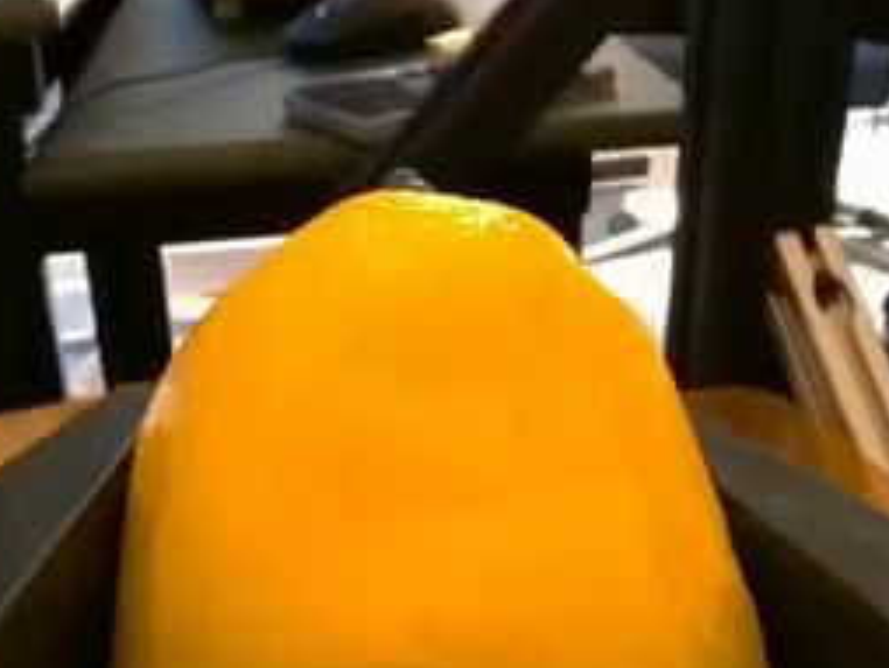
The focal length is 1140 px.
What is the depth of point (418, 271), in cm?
8.1
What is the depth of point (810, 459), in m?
0.302
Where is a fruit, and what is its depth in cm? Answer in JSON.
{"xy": [442, 662], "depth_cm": 6.6}
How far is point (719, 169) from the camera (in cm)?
30.8
